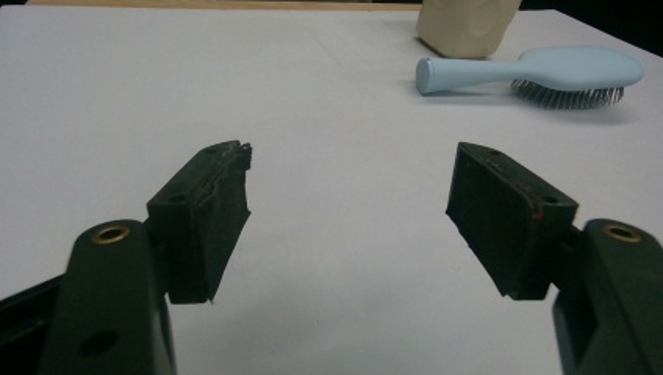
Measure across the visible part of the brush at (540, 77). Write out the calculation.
Physical size ≈ 21.8 cm
Edges: (416, 77), (641, 77)
Size in the image = 641 - 416 = 225 px
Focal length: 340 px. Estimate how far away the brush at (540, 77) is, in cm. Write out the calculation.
Distance = focal length * physical size / size in the image = 340 * 21.8 / 225 = 32.9 cm
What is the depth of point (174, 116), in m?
0.235
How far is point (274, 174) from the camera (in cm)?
20.7
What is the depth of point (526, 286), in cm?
8.2
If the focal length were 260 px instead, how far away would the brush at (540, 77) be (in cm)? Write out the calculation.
Distance = focal length * physical size / size in the image = 260 * 21.8 / 225 = 25.2 cm
